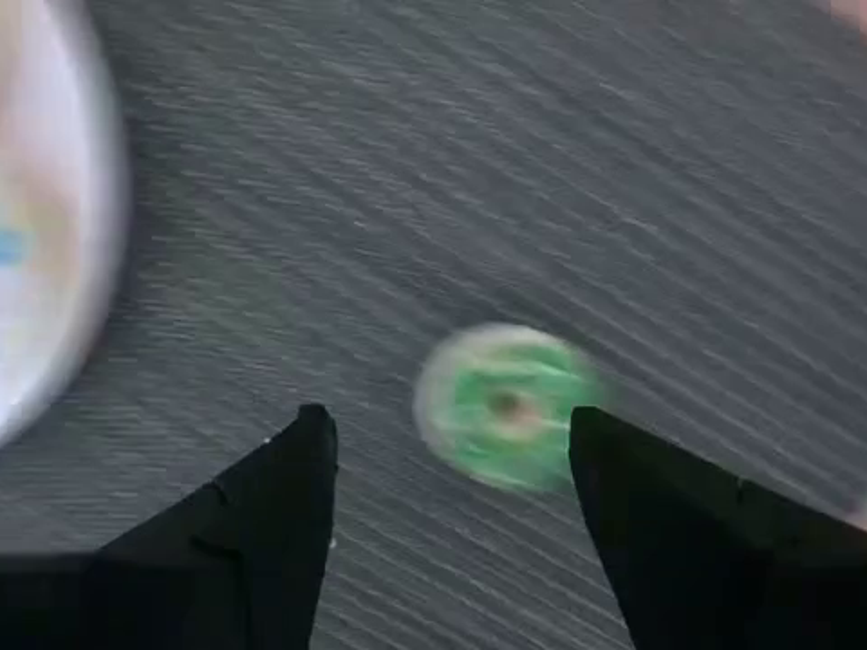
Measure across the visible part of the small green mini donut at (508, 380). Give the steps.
True size ≈ 4.9 cm
Edges: (473, 478), (536, 330)
Size in the image = √((536 − 473)² + (478 − 330)²) = 161 px
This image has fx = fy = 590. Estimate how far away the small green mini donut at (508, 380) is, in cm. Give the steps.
Distance = focal length × true size / size in the image = 590 × 4.9 / 161 = 18.0 cm
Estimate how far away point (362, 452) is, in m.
0.194
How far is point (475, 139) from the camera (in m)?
0.174
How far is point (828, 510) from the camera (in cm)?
18.7
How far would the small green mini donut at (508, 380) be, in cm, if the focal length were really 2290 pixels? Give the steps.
Distance = focal length × true size / size in the image = 2290 × 4.9 / 161 = 69.7 cm
